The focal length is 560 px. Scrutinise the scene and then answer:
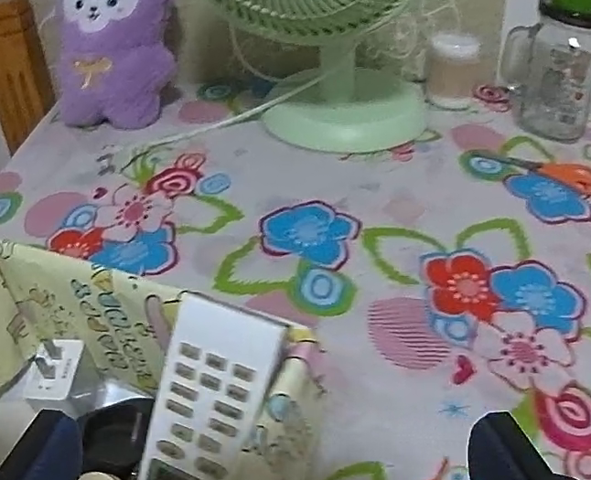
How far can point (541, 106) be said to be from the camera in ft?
1.710

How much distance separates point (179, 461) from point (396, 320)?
0.181 meters

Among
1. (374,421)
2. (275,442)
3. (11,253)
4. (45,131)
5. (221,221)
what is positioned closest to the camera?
(275,442)

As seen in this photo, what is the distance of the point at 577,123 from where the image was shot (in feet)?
1.689

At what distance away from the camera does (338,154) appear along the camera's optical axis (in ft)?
1.693

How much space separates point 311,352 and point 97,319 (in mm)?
115

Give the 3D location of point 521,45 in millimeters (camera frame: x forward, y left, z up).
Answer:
(531, -237, 205)

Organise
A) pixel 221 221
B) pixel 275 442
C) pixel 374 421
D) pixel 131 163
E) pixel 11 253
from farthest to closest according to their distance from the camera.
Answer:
pixel 131 163, pixel 221 221, pixel 374 421, pixel 11 253, pixel 275 442

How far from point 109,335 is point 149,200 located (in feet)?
0.679

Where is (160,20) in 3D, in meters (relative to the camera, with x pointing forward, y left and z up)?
(0.541, 0.138, 0.229)

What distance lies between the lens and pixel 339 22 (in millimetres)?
425

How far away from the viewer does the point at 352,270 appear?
391mm

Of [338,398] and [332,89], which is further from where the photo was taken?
[332,89]

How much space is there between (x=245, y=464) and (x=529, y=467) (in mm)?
113

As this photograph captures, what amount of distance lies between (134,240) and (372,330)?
198 millimetres

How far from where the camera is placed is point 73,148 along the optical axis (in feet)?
1.788

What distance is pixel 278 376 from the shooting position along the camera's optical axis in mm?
211

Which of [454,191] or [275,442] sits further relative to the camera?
[454,191]

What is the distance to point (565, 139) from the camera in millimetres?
529

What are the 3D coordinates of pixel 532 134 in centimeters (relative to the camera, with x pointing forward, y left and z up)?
(54.6, -24.8, 11.1)

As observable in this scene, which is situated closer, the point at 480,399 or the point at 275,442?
the point at 275,442

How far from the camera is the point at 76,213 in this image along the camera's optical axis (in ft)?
1.494

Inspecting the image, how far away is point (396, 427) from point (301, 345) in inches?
4.34
